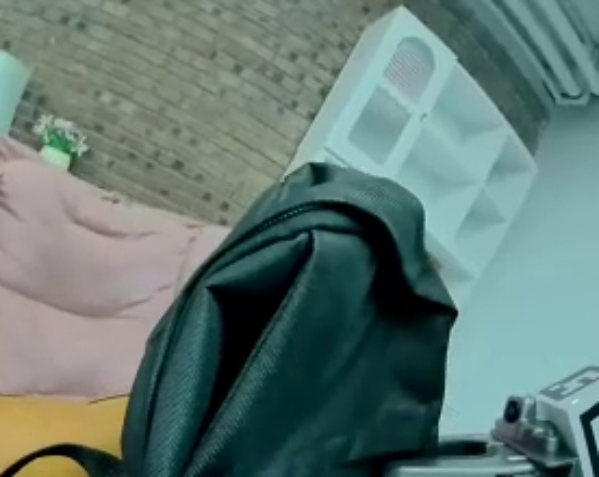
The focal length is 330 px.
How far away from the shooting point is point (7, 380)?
0.942 ft

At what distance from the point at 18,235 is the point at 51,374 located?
0.215m

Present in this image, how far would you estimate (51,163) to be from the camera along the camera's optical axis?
0.422 meters

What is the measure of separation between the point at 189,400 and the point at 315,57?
1.616 metres

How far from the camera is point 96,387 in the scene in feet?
1.400

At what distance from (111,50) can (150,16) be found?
21.3 cm

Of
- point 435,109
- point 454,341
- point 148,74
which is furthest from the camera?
point 454,341

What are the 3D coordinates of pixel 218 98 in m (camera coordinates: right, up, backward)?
(-0.305, 0.590, -1.337)

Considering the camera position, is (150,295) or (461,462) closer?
(461,462)

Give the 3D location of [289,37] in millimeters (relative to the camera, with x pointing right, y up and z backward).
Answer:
(1, 865, -1402)

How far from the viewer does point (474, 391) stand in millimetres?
1564

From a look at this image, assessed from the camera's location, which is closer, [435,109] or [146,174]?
[146,174]

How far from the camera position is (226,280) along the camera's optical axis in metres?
0.105

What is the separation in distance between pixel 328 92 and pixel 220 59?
47.8 centimetres

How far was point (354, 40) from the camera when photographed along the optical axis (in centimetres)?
150.7

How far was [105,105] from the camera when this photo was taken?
45.85 inches

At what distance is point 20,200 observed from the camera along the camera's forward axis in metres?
0.360

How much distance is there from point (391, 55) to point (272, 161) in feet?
2.058

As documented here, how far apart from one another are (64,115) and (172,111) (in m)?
0.445

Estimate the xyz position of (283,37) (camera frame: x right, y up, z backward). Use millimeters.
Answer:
(-26, 862, -1392)

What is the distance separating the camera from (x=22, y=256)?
1.158 ft

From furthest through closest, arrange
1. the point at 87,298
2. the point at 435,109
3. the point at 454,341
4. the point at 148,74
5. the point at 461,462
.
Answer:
the point at 454,341, the point at 435,109, the point at 148,74, the point at 87,298, the point at 461,462

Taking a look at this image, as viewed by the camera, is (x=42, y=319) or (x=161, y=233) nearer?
(x=42, y=319)
